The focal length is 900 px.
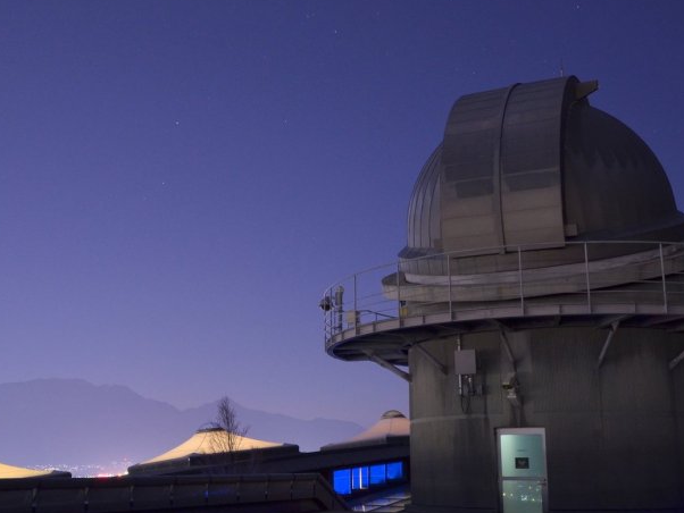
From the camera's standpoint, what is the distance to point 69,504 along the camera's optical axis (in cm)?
1892

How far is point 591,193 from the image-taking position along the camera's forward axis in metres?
21.2

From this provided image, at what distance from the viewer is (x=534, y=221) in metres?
20.7

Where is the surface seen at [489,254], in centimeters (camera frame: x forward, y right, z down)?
(2109, 343, -4)

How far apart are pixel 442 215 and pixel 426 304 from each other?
2300 millimetres

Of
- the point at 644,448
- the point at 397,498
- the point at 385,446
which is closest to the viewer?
the point at 644,448

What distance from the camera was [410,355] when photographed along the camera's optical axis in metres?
23.1

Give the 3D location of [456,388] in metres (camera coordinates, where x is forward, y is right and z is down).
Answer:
(21.46, 2.71, 3.14)

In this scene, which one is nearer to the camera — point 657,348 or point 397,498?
point 657,348

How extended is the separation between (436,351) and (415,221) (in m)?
3.61

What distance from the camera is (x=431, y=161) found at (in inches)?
960

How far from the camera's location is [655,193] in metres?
22.2

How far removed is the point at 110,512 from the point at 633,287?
1300cm

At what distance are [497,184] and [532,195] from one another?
87cm

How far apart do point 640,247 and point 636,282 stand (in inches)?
33.3

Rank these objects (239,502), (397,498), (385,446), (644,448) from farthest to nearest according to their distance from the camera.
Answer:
(385,446)
(397,498)
(239,502)
(644,448)

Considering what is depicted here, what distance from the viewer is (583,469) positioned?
65.4 feet

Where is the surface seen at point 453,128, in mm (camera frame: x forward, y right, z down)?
(22378, 2768, -3166)

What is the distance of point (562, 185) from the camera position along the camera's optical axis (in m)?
20.9

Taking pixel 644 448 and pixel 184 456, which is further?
pixel 184 456

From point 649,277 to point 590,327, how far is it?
6.12ft

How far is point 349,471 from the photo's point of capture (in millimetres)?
50359
